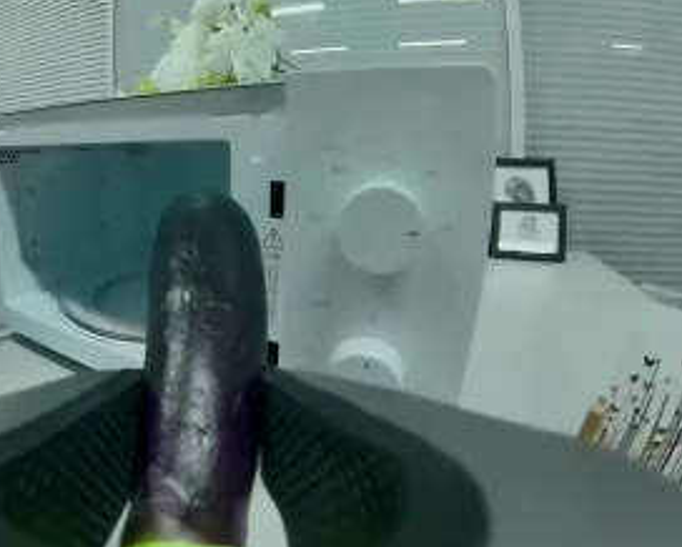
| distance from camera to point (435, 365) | 0.196 metres |
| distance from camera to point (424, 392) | 0.202 metres |
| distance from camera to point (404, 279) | 0.184 metres |
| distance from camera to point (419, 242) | 0.164 metres |
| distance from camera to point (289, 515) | 0.104 metres |
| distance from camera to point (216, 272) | 0.115 metres |
